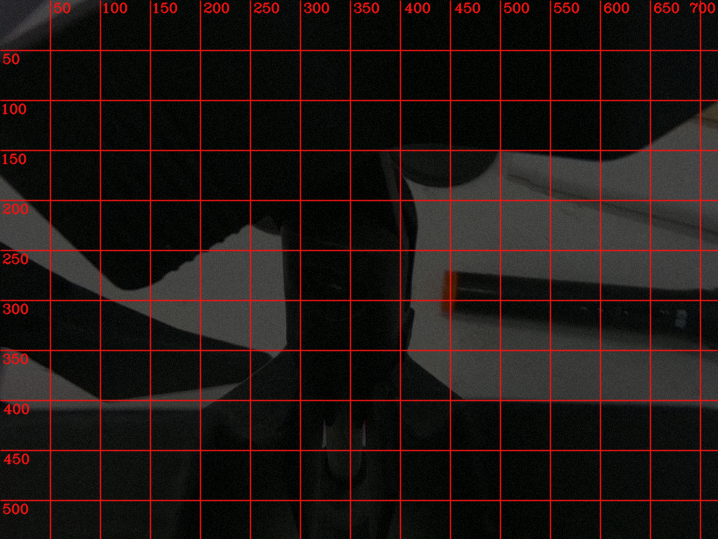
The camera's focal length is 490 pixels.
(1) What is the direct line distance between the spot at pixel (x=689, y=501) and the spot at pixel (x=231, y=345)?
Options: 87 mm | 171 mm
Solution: 171 mm
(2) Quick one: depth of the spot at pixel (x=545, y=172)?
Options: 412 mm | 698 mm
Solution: 412 mm
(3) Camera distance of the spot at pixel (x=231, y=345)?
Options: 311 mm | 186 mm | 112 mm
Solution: 186 mm
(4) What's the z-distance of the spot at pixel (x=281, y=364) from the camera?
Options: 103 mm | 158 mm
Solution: 103 mm
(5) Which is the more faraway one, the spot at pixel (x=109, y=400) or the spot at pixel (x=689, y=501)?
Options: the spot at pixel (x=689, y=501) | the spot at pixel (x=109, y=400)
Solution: the spot at pixel (x=109, y=400)
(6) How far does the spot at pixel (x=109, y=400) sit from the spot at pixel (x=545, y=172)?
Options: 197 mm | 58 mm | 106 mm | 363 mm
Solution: 363 mm
